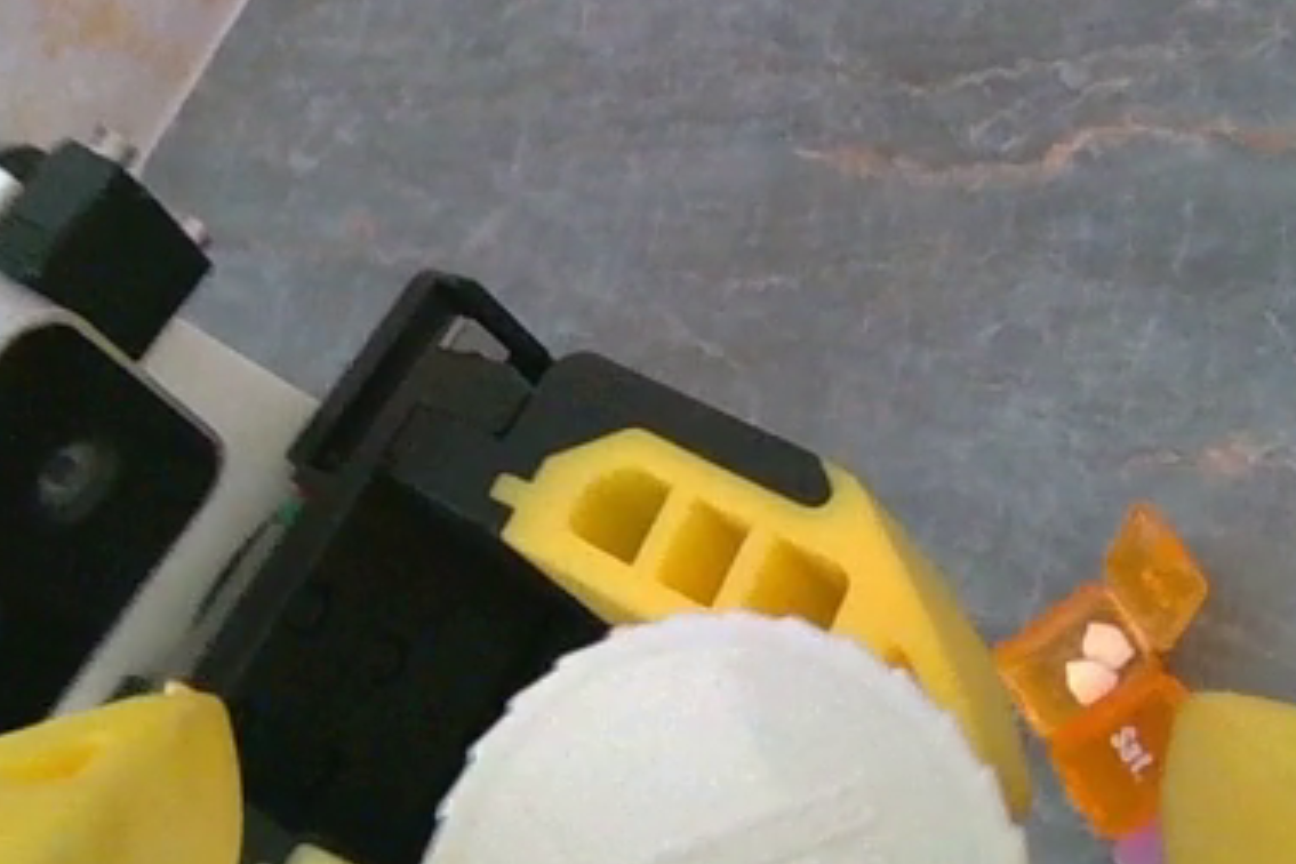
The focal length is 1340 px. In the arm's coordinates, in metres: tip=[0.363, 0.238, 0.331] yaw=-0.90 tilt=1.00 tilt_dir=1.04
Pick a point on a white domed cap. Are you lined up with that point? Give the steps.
White domed cap: pixel (725, 862)
Spot straight below the gripper: (701, 756)
Error right in the image ≈ 0.004 m
Error up in the image ≈ -0.007 m
Image right, in the arm's axes = (cos(yaw), sin(yaw)) = (cos(-0.90), sin(-0.90)) = (0.622, -0.783)
Image up, in the arm's axes = (-sin(yaw), cos(yaw)) = (0.783, 0.622)
Move = error right * image right + error up * image up = 0.004 * (0.622, -0.783) + (-0.007) * (0.783, 0.622) = (-0.003, -0.007) m
Target = tip + move = (0.363, 0.238) + (-0.003, -0.007) = (0.360, 0.231) m
Length of the move = sqrt((-0.003)^2 + (-0.007)^2) = 0.008 m
Lined up (within 0.02 m)? 0.008 < 0.02, so yes
